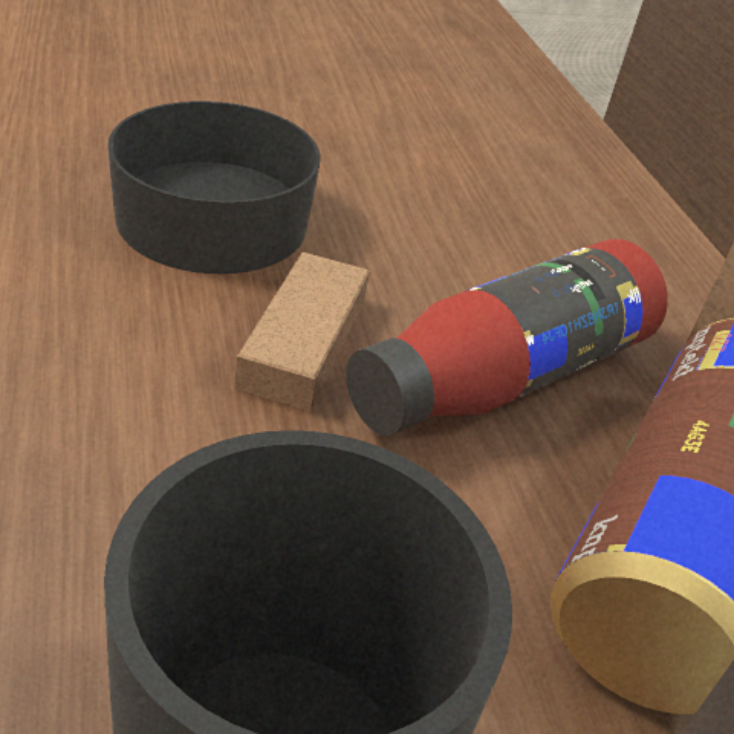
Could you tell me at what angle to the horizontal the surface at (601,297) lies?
about 37 deg
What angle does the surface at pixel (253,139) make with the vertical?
about 3 deg
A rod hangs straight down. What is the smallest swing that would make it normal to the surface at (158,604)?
about 89 deg
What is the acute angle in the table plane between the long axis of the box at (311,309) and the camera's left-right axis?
about 75 deg
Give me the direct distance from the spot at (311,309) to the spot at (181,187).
about 0.12 m
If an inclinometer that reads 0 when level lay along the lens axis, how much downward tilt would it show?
about 39 deg
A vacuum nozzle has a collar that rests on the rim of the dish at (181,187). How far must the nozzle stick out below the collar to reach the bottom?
about 0.03 m
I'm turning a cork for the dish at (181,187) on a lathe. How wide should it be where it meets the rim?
about 0.09 m
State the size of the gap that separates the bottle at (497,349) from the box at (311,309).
about 0.01 m
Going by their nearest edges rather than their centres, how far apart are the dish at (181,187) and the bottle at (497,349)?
about 0.08 m
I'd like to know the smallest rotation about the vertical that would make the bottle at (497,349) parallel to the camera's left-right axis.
about 38 deg
